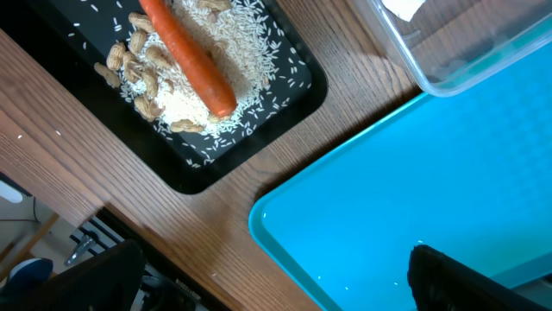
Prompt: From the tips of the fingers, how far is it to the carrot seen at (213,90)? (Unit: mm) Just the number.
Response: 182

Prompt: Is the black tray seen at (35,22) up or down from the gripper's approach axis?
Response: up

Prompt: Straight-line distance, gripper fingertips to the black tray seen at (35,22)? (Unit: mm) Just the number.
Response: 303

